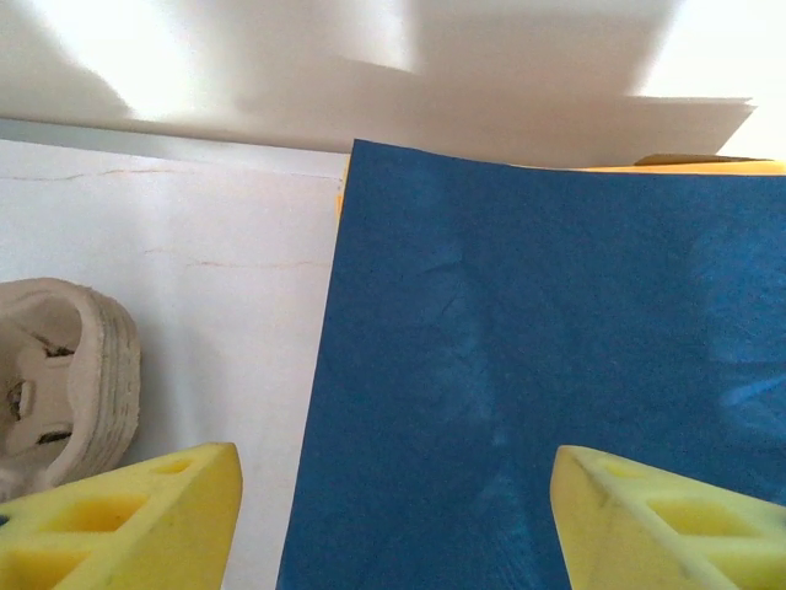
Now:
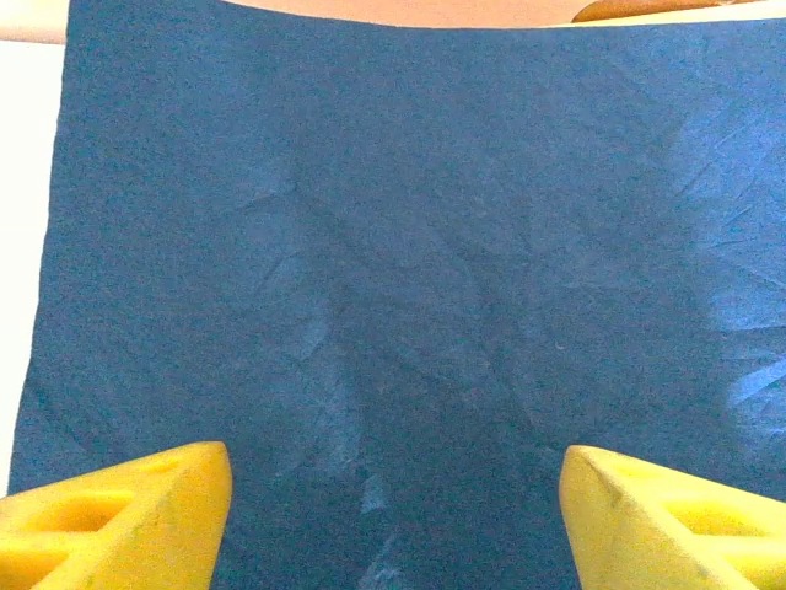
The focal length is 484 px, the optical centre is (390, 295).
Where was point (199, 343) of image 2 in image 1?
[408, 341]
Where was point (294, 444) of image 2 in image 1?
[457, 400]
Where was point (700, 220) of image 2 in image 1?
[708, 294]
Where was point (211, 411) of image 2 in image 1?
[413, 378]
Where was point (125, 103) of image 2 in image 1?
[372, 207]
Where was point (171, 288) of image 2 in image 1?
[394, 309]
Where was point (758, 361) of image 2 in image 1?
[741, 382]
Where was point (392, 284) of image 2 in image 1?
[516, 318]
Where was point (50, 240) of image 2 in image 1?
[330, 278]
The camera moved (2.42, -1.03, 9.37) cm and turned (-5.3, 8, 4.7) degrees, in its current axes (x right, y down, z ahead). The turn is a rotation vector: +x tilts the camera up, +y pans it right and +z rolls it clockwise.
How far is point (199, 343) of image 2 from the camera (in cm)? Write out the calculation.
In image 1: (408, 341)
Lens distortion: small
Without the rotation = (408, 341) rotated by (5.3, -8, -4.7) degrees = (342, 297)
Parallax in x = 342 - 199 = 143 px
Pixels from centre = 342 - 390 = -48 px
Depth = (focal length · move right - pixels from centre · move ahead) / parallax = (484 · 2.42 - (-48) · 9.37) / 143 = (1171.28 - (-449.76)) / 143 = 1621.04 / 143 = 11.3 cm
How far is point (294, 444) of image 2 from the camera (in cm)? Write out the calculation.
In image 1: (457, 400)
Lens distortion: small
Without the rotation = (457, 400) rotated by (5.3, -8, -4.7) degrees = (395, 350)
Parallax in x = 395 - 294 = 101 px
Pixels from centre = 395 - 390 = 5 px
Depth = (focal length · move right - pixels from centre · move ahead) / parallax = (484 · 2.42 - 5 · 9.37) / 101 = (1171.28 - 46.85) / 101 = 1124.43 / 101 = 11.1 cm
